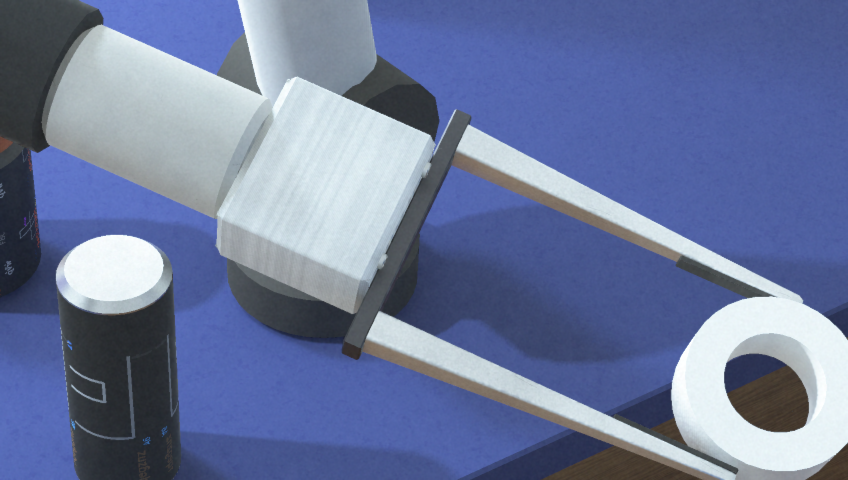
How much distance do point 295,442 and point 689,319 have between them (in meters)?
0.23

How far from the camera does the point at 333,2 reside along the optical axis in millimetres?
982

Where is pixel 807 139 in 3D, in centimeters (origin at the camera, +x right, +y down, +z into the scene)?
(23.3, -6.1, 126.1)

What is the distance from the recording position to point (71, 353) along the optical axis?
3.155ft

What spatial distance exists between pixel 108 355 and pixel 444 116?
0.37 meters

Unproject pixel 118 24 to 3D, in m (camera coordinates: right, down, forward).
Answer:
(-0.194, -0.137, 1.317)

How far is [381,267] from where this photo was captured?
0.63 metres

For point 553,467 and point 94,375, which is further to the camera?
point 553,467

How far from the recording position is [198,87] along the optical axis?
639mm

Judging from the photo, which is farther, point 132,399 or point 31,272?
point 31,272

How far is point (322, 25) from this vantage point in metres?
0.99

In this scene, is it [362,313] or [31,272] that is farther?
[31,272]

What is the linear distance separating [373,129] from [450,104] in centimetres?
62.8

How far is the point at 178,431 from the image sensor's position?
3.340ft

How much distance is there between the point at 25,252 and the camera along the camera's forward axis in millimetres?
1115

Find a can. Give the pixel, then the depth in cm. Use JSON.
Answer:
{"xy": [120, 359], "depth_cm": 95.2}

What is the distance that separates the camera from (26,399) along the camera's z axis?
106.9 centimetres

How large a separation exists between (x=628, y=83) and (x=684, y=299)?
0.20 meters
